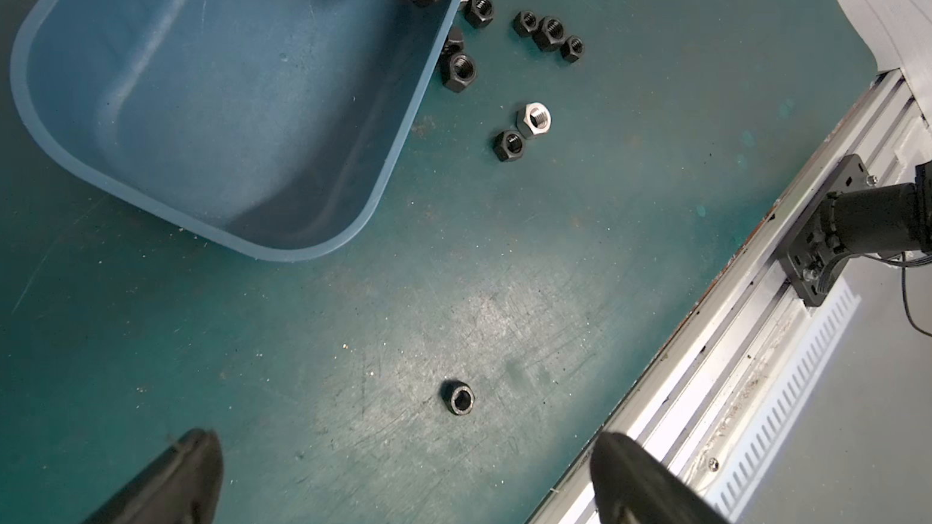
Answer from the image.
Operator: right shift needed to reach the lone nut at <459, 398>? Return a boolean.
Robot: true
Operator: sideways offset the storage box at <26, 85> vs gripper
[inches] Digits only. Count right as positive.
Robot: -6.0
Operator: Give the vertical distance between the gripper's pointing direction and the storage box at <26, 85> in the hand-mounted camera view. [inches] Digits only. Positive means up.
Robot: 2.5
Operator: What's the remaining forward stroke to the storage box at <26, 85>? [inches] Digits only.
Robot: 4.2
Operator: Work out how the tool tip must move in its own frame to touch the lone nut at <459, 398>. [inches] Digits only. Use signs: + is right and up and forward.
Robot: (1.4, -5.2, 5.2)
